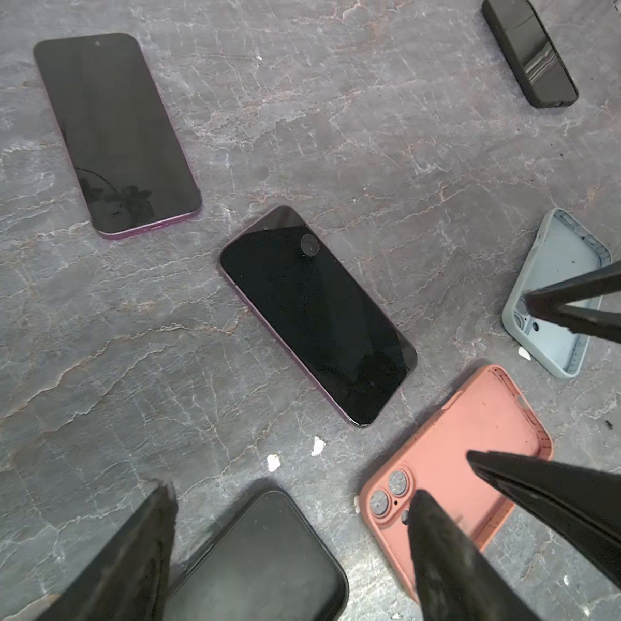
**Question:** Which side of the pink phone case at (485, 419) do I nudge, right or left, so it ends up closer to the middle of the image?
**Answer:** right

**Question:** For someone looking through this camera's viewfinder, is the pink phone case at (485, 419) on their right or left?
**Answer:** right

